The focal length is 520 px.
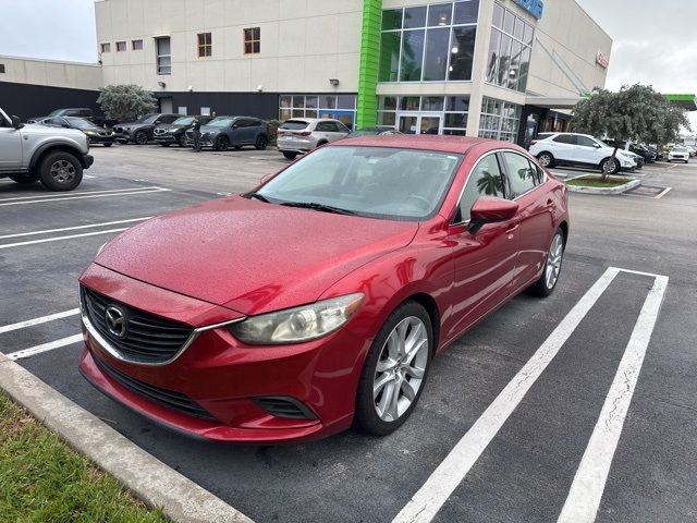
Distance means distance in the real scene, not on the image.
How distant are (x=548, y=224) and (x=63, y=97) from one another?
42.8m

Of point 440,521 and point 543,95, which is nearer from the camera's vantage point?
point 440,521

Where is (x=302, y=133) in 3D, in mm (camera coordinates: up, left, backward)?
(5117, 1851, -20859)

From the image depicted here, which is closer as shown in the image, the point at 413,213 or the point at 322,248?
the point at 322,248

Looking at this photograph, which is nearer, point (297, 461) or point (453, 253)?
point (297, 461)

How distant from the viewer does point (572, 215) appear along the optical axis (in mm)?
11297

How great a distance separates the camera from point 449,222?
3.22m

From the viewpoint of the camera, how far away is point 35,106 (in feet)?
123

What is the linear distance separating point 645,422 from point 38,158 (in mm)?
10814

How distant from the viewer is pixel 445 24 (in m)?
25.2

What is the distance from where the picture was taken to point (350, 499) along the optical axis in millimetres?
2359

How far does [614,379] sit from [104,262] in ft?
11.1

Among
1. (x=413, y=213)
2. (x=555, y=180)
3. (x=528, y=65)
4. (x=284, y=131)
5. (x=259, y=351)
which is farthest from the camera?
(x=528, y=65)

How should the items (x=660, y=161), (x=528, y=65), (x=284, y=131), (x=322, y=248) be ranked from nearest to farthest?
(x=322, y=248)
(x=284, y=131)
(x=528, y=65)
(x=660, y=161)

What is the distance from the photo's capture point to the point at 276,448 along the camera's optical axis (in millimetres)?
2703

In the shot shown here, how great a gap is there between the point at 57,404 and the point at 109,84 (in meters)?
44.3

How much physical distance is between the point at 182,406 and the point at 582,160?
23385 mm

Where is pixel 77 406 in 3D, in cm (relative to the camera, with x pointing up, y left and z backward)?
(-79, 146, -282)

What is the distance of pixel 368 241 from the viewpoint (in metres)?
2.82

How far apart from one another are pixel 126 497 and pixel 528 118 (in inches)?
1286

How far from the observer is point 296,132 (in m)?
21.0

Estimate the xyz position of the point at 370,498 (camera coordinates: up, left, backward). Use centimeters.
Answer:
(-108, -10, -238)

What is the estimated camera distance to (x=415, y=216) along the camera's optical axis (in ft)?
10.6
